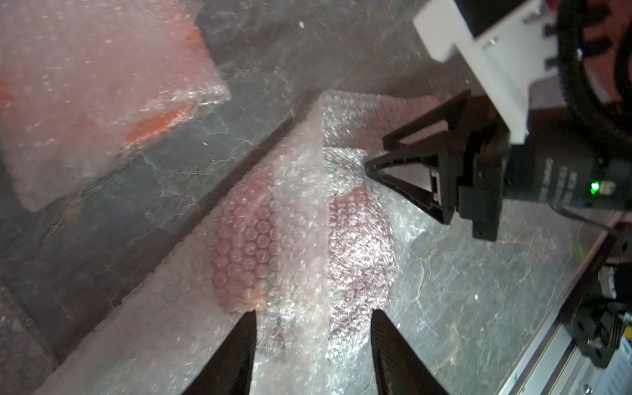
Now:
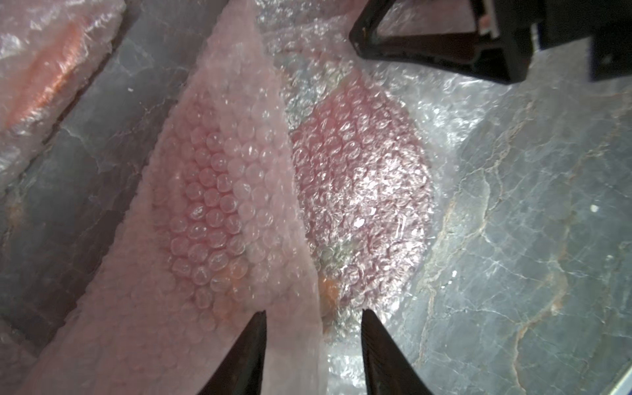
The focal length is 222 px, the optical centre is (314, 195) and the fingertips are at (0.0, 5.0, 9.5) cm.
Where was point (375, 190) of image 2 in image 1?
[362, 259]
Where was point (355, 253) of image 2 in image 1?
[346, 299]
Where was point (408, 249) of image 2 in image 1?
[378, 302]
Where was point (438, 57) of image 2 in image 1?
[412, 197]
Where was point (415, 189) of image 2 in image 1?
[386, 264]
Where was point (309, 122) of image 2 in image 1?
[330, 207]
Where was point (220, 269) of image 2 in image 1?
[261, 294]
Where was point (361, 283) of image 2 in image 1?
[347, 320]
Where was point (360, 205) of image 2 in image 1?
[352, 267]
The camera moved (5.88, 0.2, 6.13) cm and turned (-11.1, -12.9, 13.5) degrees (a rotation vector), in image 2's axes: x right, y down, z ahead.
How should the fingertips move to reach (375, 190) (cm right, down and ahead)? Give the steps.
Same point in image 1: (362, 259)
Lens distortion: small
With the camera's turn undone = (362, 259) rotated by (11.1, 12.9, -13.5) degrees = (425, 198)
Shift in x = 425 - 375 = 50 px
Pixels from centre = 425 - 314 = 111 px
Depth = (focal length * move right - pixels from centre * move ahead) / shift = (222 * 5.88 - 111 * 6.13) / 50 = (1305.36 - 680.43) / 50 = 624.93 / 50 = 12.5 cm
Right of the camera = (x - centre x) * depth / focal length = (375 - 314) * 12.5 / 222 = 3.4 cm
Down from the camera = (y - centre y) * depth / focal length = (190 - 195) * 12.5 / 222 = -0.3 cm
From the fingertips = (right, down, depth) - fingertips = (3.4, -0.3, 12.5) - (0.0, 5.0, 9.5) = (3.4, -5.3, 3.0) cm
Between the fingers? no
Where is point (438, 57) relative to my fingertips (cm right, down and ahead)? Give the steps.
Same point in image 1: (412, 197)
Lens distortion: small, but non-square pixels can throw off triangulation
Depth by eye ≈ 9.8 cm
Right of the camera ≈ 5.5 cm
Down from the camera ≈ -5.7 cm
From the fingertips = (right, down, depth) - fingertips = (5.5, -5.7, 9.8) - (0.0, 5.0, 9.5) = (5.5, -10.7, 0.3) cm
Between the fingers? no
